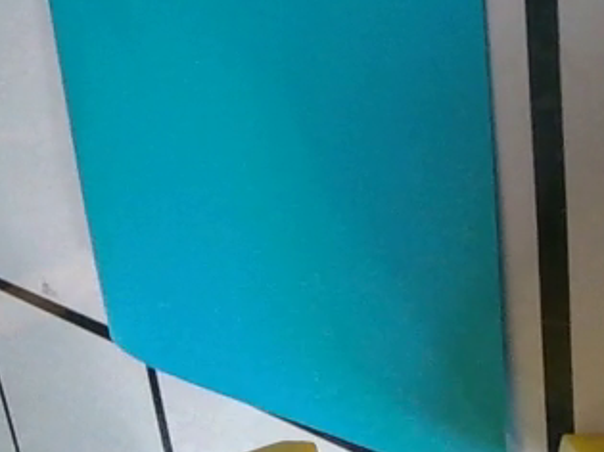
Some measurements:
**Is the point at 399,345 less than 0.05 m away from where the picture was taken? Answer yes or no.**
No

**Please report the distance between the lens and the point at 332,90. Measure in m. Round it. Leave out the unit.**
0.10

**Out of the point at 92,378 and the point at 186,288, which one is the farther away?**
point at 92,378

